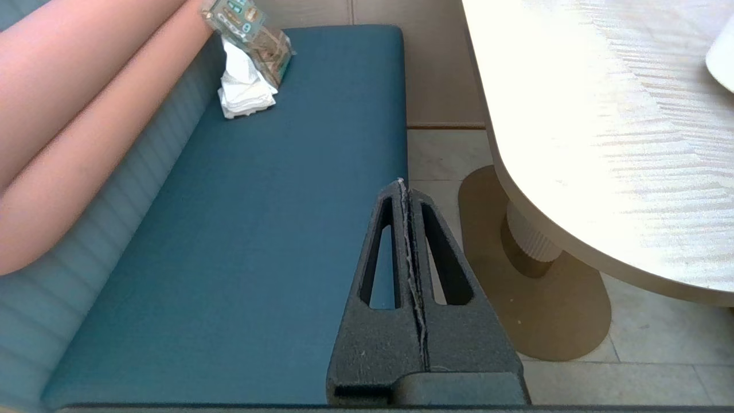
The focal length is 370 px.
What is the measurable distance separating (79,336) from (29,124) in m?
0.339

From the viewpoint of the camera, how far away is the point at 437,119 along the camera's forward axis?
1670mm

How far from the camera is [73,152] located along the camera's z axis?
0.531m

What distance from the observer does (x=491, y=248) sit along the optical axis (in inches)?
47.72

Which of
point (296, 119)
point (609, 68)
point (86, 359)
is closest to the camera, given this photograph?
point (609, 68)

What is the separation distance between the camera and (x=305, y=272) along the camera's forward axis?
0.641 meters

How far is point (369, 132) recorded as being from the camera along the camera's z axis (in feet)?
2.919

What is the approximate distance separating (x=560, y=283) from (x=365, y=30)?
3.386 ft

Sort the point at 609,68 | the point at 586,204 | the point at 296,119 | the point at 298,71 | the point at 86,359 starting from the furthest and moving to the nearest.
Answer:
the point at 298,71 > the point at 296,119 > the point at 86,359 > the point at 609,68 > the point at 586,204

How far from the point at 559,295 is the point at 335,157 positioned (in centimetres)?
77.8

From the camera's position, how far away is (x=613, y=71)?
465 mm

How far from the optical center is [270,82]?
1.004m

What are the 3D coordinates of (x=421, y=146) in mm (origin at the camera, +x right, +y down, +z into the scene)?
(236, -275, 1628)

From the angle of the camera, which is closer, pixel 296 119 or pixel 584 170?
pixel 584 170

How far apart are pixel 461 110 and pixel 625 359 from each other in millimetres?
1090

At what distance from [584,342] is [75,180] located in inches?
46.86

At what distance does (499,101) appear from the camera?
0.428 meters

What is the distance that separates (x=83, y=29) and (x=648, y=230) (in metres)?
0.773

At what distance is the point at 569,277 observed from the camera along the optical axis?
3.687 feet

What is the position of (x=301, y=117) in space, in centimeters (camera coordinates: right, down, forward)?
(-16.8, -23.2, 94.2)

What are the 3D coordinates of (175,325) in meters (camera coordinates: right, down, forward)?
(-0.308, 0.186, 0.593)

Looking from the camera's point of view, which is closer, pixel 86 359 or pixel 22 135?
pixel 22 135

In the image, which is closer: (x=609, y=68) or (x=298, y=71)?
(x=609, y=68)
